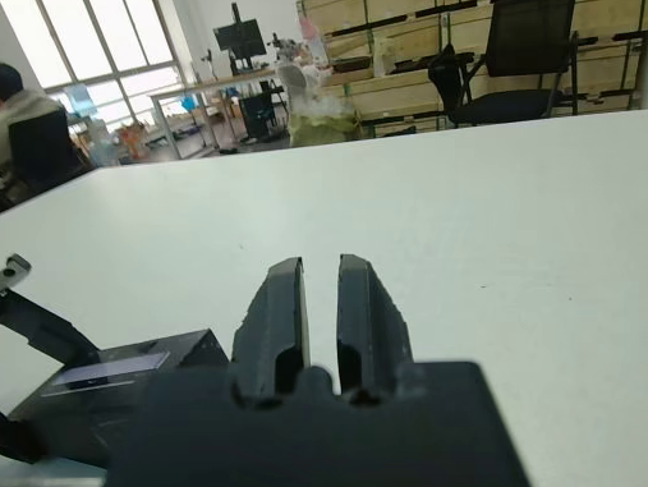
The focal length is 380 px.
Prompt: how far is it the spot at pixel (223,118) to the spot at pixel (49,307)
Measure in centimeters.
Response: 463.3 centimeters.

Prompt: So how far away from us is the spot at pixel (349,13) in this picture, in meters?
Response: 2.974 meters.

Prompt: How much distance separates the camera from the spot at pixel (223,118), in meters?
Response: 4.634 meters.

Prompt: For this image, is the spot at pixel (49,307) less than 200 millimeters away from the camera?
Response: No.

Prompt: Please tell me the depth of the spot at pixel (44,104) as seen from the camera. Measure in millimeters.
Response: 2085 millimeters.

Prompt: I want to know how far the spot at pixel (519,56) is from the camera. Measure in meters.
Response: 2.194 meters.

